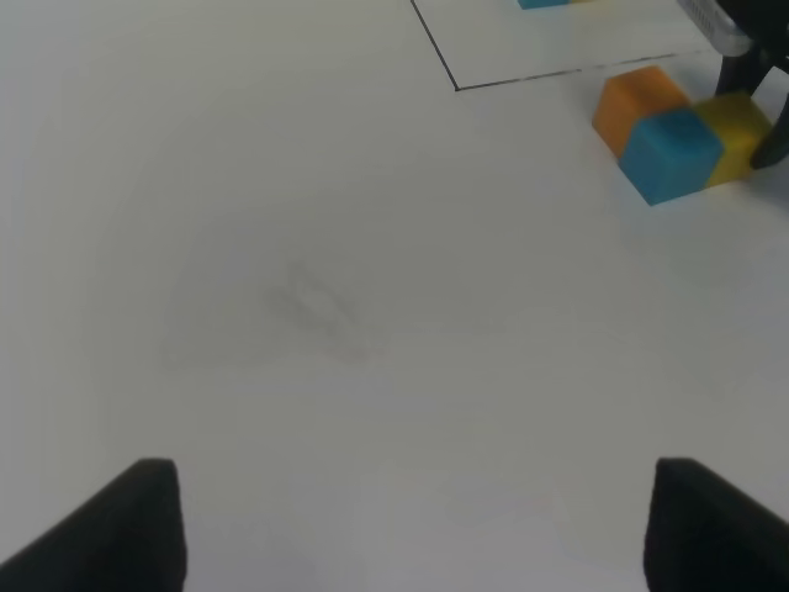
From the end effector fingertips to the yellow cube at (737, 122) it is 16 in.
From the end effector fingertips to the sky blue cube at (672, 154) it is 15 in.
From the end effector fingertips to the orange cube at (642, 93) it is 16 in.
